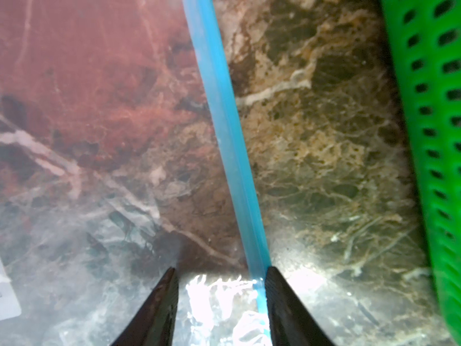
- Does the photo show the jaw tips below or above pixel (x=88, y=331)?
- above
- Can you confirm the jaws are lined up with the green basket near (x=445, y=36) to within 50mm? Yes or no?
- no
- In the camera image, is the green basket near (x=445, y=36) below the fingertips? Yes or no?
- no
